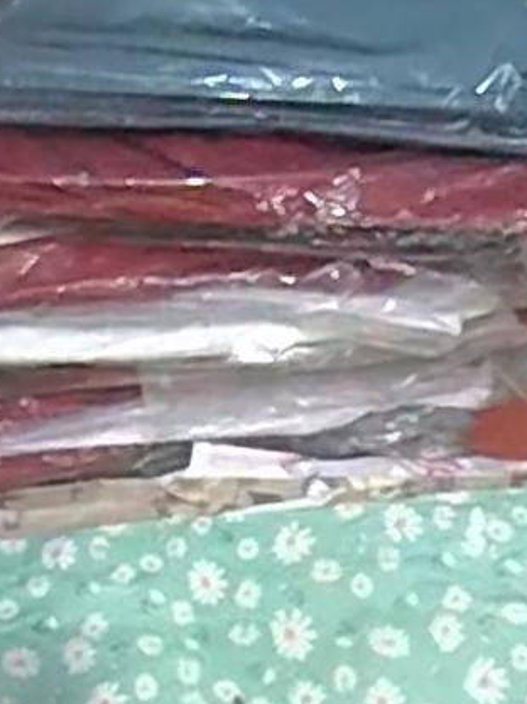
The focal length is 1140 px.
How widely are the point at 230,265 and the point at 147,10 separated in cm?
10.6

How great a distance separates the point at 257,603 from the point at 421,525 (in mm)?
76

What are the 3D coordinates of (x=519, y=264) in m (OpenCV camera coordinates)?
(0.103, -0.036, 0.475)

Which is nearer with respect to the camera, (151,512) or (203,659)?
(203,659)

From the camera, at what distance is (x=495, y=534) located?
1.578 feet

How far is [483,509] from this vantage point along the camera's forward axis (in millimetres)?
487

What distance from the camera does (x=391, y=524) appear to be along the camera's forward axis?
0.48m

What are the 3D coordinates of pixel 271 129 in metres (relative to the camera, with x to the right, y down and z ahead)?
(0.003, -0.089, 0.457)

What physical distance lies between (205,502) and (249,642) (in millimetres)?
69

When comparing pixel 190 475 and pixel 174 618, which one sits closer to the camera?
pixel 174 618

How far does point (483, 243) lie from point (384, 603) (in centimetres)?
14.8

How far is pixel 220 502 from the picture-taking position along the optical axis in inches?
19.56

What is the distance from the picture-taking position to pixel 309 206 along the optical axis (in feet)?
1.48

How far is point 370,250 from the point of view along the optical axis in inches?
17.91

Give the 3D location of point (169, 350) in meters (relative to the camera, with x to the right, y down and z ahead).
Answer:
(-0.040, -0.001, 0.478)

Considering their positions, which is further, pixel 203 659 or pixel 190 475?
pixel 190 475

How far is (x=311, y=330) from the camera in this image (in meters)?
0.48

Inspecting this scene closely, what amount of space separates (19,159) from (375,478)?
204 millimetres

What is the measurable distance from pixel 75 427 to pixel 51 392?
21 mm

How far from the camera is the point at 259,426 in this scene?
1.666 feet

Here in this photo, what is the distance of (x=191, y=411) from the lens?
1.638ft
